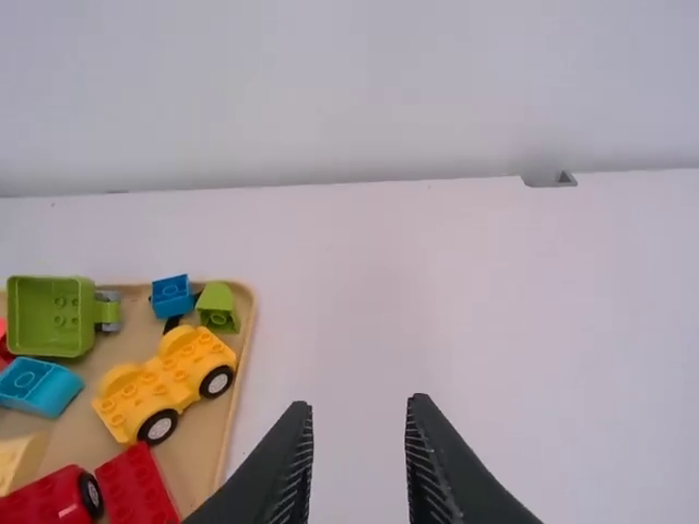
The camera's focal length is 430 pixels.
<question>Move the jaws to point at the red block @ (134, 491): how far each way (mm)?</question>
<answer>Left 135 mm, down 161 mm.</answer>
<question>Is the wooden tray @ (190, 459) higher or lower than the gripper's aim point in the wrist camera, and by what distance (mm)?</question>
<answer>Down 172 mm.</answer>
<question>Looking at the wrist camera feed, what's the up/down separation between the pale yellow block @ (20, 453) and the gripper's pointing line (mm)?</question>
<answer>Down 163 mm.</answer>
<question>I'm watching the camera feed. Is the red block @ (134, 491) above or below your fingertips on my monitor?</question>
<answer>Below.</answer>
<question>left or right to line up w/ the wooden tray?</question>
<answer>Left.</answer>
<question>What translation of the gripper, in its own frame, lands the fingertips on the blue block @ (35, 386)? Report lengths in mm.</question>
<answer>Left 235 mm, down 141 mm, forward 166 mm.</answer>
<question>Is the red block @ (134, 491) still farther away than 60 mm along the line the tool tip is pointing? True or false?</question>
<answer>True.</answer>
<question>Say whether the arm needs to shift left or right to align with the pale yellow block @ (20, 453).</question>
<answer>Left.</answer>
